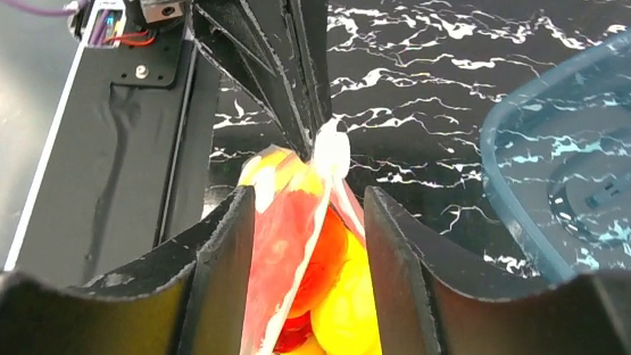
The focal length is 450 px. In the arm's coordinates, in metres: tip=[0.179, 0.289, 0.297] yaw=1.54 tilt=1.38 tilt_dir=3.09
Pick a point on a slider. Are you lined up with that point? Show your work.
Slider: at (330, 151)
Going straight down, the gripper lands at: (282, 315)
Error right in the picture ≈ 0.008 m
Error up in the picture ≈ 0.019 m
Picture right, in the arm's axes = (cos(yaw), sin(yaw)) = (cos(1.54), sin(1.54)) = (0.031, 1.000)
Picture up, in the arm's axes = (-sin(yaw), cos(yaw)) = (-1.000, 0.031)
Move = error right * picture right + error up * picture up = 0.008 * (0.031, 1.000) + 0.019 * (-1.000, 0.031) = (-0.019, 0.009) m
Goal = tip + move = (0.179, 0.289) + (-0.019, 0.009) = (0.160, 0.298) m
Distance to move = sqrt((-0.019)^2 + 0.009^2) = 0.021 m
Lined up (within 0.02 m)? 0.021 >= 0.02, so no
